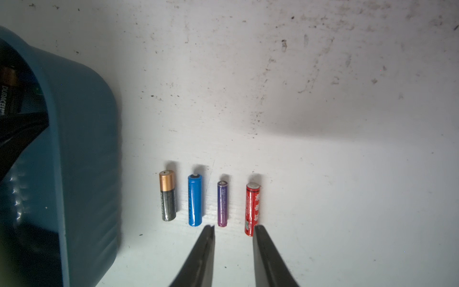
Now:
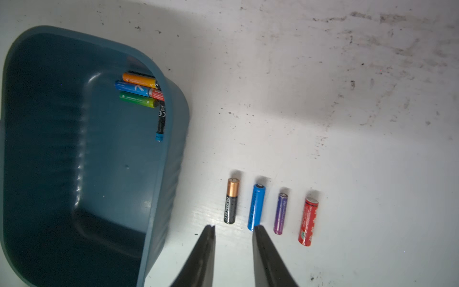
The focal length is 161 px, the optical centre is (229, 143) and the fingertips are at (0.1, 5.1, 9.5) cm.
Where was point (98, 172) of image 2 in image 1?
[37, 183]
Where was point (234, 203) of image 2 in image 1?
[169, 197]
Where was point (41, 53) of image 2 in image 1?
out of view
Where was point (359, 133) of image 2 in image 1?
[298, 103]
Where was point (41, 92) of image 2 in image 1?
out of view
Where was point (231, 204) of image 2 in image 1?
[166, 200]
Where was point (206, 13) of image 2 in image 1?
out of view
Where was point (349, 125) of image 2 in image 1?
[285, 95]
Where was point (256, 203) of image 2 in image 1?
[193, 195]
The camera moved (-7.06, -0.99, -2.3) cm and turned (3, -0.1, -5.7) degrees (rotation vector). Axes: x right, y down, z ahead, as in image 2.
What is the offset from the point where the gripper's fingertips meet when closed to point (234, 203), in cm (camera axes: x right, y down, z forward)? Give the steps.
In image 1: (169, 197)
Lens distortion: small
Without the rotation = (169, 197) rotated by (-3, 0.1, 5.7) degrees = (163, 200)
Disparity in x = 163 − 234 = -71 px
Pixels from centre = 163 − 229 = -66 px
Depth = (focal length × move right − pixels from centre × move ahead) ÷ disparity = (161 × (-7.06) − (-66) × (-2.3)) ÷ (-71) = (-1136.66 − 151.8) ÷ (-71) = -1288.46 ÷ (-71) = 18.1 cm
Right of the camera ≈ 0.6 cm
Down from the camera ≈ 6.3 cm
Offset = (right, down, depth) − fingertips = (0.6, 6.3, 18.1) − (0.1, 5.1, 9.5) = (0.5, 1.2, 8.6) cm
Between the fingers? no
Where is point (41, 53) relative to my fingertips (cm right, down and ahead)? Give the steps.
In image 1: out of view, so can't triangulate
Depth by eye ≈ 14.0 cm
Right of the camera ≈ -16.4 cm
Down from the camera ≈ -7.3 cm
Offset = (right, down, depth) − fingertips = (-16.4, -7.3, 14.0) − (0.1, 5.1, 9.5) = (-16.5, -12.4, 4.5) cm
Between the fingers? no
